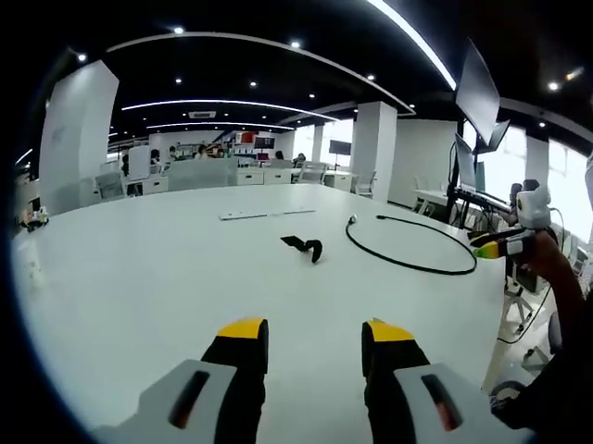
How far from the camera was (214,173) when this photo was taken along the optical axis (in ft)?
3.348

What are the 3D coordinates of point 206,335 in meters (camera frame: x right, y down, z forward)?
(-0.103, 0.106, 0.151)

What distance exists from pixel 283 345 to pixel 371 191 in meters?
3.902

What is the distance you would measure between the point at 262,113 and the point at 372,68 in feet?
14.550

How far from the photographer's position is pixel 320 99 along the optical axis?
4.404 meters

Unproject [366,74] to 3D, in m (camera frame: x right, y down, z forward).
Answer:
(1.002, -2.760, 2.602)

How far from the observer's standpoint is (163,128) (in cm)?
462.8

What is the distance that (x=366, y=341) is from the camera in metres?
0.088

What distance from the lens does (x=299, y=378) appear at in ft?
0.407

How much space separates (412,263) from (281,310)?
263 mm

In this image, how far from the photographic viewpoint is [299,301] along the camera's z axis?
0.224m

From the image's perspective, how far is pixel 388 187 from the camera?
4569 mm

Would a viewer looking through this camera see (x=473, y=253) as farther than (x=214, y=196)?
No

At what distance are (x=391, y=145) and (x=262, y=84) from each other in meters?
3.387

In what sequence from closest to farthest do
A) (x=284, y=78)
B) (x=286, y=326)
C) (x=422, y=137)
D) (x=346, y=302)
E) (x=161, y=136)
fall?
(x=286, y=326) < (x=346, y=302) < (x=284, y=78) < (x=422, y=137) < (x=161, y=136)

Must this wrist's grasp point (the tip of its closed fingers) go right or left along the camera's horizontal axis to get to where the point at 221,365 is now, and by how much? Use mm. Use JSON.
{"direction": "left", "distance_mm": 31}

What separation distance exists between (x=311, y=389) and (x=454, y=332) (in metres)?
0.178

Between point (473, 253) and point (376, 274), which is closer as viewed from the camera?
point (376, 274)

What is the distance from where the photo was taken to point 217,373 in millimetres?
48

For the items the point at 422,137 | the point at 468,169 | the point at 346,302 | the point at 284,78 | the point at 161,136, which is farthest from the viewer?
the point at 161,136

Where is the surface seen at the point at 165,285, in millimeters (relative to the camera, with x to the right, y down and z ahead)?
(-200, 79, 205)

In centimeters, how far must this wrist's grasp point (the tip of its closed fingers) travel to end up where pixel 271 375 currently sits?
7.7

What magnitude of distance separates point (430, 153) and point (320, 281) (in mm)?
5208

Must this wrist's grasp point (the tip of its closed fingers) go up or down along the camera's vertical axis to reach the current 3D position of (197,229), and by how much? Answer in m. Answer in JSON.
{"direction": "up", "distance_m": 0.045}

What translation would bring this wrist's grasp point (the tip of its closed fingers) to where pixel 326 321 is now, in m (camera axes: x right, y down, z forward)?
(0.020, 0.051, 0.069)

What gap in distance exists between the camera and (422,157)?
4.246m

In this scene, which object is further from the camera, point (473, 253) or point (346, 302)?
point (473, 253)
